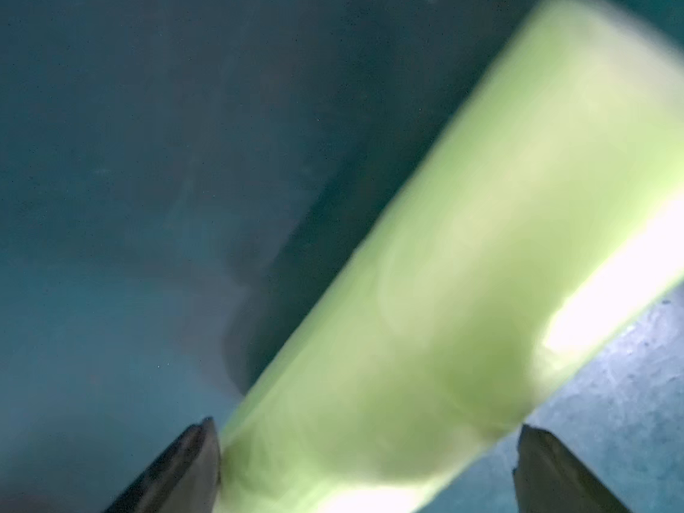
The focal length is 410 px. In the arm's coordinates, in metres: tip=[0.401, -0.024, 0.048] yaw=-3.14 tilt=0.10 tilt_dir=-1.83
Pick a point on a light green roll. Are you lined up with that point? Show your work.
Light green roll: pixel (377, 373)
Where the gripper would land: (370, 452)
Error right in the image ≈ 0.002 m
Error up in the image ≈ 0.025 m
Image right, in the arm's axes = (cos(yaw), sin(yaw)) = (cos(-3.14), sin(-3.14)) = (-1.000, -0.002)
Image up, in the arm's axes = (-sin(yaw), cos(yaw)) = (0.002, -1.000)
Move = error right × image right + error up × image up = 0.002 × (-1.000, -0.002) + 0.025 × (0.002, -1.000) = (-0.002, -0.025) m
New position = tip + move = (0.401, -0.024) + (-0.002, -0.025) = (0.399, -0.049) m
Length of the move = √((-0.002)² + (-0.025)²) = 0.025 m
Lined up (within 0.02 m)? 0.025 ≥ 0.02, so no
